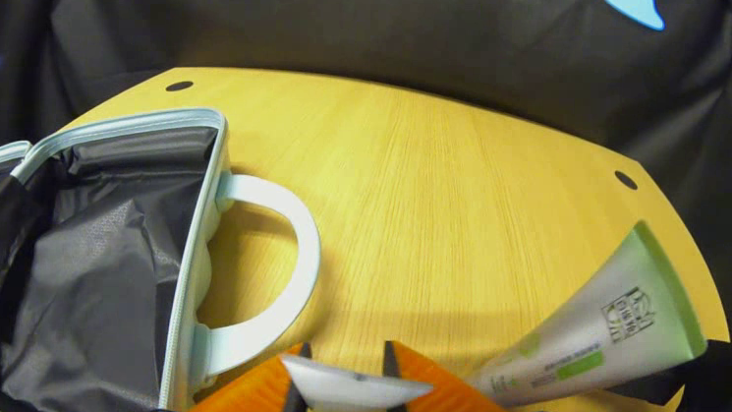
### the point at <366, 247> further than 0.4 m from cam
no

